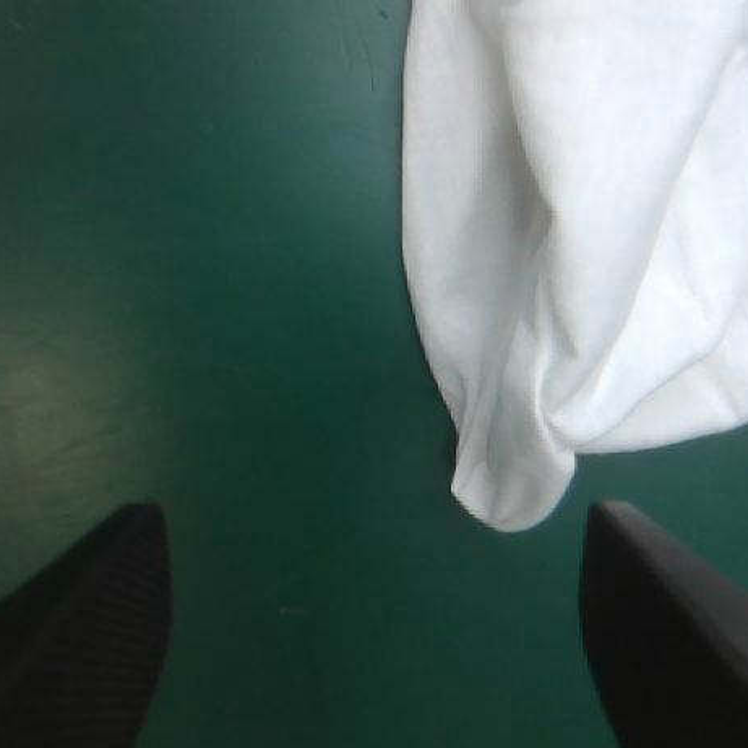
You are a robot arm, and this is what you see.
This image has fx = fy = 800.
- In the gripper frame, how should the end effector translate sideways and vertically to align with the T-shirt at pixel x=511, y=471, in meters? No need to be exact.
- right 0.03 m / down 0.03 m
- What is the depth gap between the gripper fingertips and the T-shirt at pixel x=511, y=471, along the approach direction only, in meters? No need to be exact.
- 0.08 m
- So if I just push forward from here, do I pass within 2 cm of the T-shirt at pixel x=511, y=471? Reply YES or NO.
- NO
